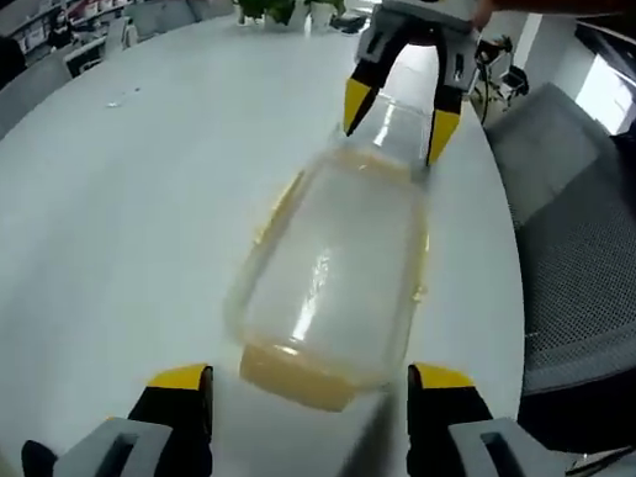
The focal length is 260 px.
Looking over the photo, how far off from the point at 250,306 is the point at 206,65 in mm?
492

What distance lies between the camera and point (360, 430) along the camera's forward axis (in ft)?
0.388

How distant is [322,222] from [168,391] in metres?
0.156

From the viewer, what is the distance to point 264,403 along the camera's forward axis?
4.84 inches

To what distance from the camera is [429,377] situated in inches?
3.56

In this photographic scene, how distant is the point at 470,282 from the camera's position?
0.603 ft

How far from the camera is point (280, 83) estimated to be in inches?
13.89

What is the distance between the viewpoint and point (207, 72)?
0.379 metres

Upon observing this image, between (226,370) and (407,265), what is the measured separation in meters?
0.143

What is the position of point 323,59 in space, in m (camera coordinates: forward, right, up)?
(0.455, 0.010, 0.374)

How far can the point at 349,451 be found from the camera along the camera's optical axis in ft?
0.361

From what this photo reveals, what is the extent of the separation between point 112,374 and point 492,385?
0.261m

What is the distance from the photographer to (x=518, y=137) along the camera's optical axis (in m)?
0.318

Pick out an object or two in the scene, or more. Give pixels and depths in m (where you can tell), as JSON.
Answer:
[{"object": "grey mesh chair", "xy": [602, 279]}, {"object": "clear plastic food container", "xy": [330, 263]}, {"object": "yellow latch", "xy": [295, 383], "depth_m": 0.131}, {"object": "white round table", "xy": [121, 192], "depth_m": 0.198}]

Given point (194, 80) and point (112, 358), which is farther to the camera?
point (194, 80)

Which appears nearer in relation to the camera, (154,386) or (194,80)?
(154,386)

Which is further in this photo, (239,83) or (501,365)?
(239,83)

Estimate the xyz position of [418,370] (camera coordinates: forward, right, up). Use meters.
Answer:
(0.099, 0.044, -0.058)
